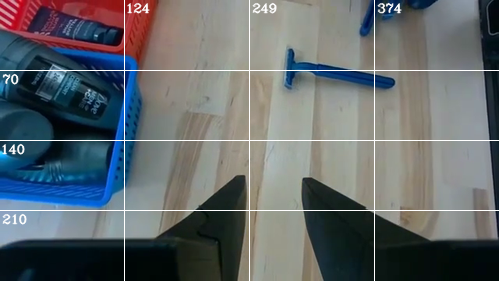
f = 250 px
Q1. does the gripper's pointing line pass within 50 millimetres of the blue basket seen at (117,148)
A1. no

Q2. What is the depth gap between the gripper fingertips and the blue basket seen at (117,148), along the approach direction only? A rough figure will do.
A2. 71 millimetres

